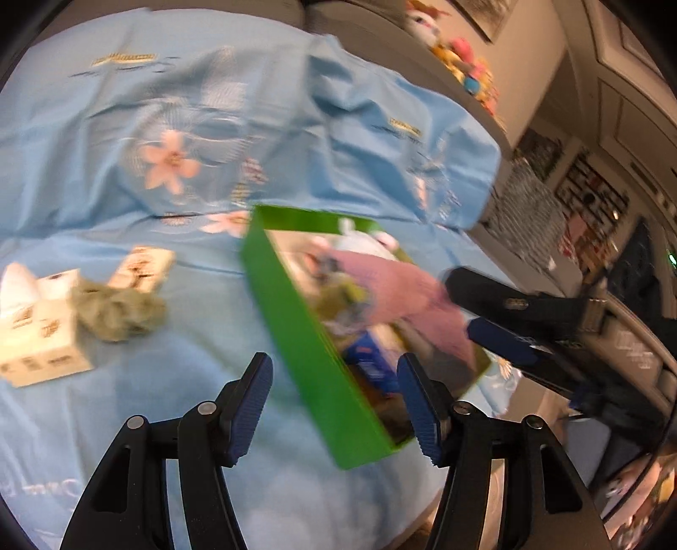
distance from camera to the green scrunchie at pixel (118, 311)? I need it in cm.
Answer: 15.1
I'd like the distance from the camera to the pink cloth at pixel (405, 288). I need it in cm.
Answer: 22.2
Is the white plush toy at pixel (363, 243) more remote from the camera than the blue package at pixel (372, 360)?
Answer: Yes.
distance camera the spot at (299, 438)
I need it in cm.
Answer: 18.9
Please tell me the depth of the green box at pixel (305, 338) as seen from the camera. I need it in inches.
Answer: 7.7
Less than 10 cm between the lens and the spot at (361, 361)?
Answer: No.
